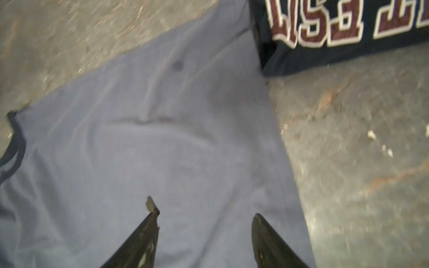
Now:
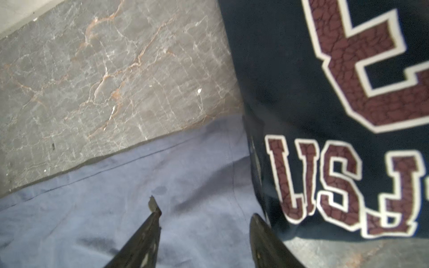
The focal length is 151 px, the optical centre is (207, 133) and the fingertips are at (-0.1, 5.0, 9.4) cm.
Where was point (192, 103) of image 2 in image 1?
out of view
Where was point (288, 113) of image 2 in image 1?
out of view
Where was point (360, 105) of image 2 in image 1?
out of view
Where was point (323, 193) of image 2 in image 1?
[302, 28]
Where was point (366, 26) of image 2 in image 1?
out of view
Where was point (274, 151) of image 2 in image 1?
out of view
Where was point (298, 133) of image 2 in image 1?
out of view
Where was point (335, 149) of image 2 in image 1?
out of view
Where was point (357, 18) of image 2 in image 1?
out of view
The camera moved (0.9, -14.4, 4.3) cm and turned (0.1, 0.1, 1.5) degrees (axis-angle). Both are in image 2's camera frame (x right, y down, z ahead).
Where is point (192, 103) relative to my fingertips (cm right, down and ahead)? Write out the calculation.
In image 1: out of view, so can't triangulate
Depth by eye ~ 15.9 cm
Right of the camera ~ -1.6 cm
Down from the camera ~ -3.0 cm
From the fingertips = (right, down, depth) - fingertips = (-1.6, -3.0, 15.9) - (-0.1, 5.0, 9.4) = (-1.5, -8.0, 6.5) cm
Is that point where the fingertips would close? no
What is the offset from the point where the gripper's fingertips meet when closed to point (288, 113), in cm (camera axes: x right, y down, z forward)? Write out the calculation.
In image 1: out of view, so can't triangulate
Depth by eye ~ 10.8 cm
Right of the camera = (x - centre x) * depth / focal length = (288 - 207) * 10.8 / 151 = 5.8 cm
Down from the camera = (y - centre y) * depth / focal length = (113 - 133) * 10.8 / 151 = -1.4 cm
From the fingertips = (right, down, depth) - fingertips = (5.8, -1.4, 10.8) - (-0.1, 5.0, 9.4) = (5.9, -6.4, 1.4) cm
Is that point where the fingertips would close? no
